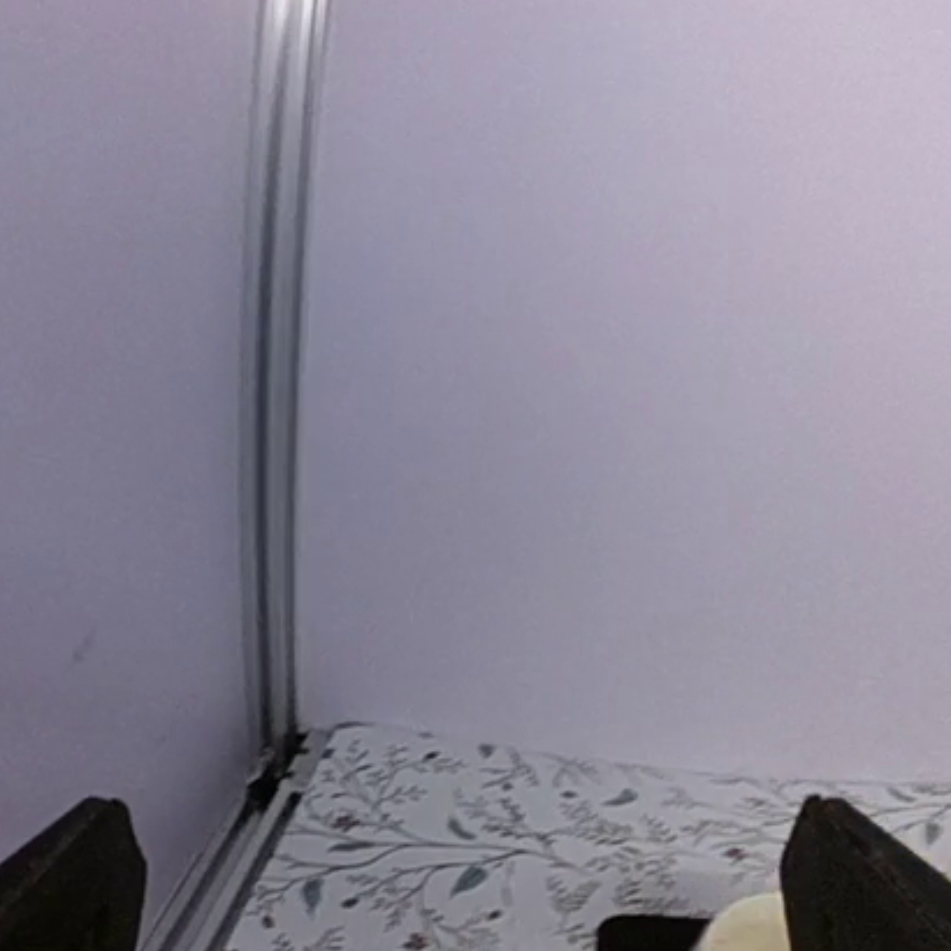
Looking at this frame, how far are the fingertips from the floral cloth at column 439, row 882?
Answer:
roughly 395 millimetres
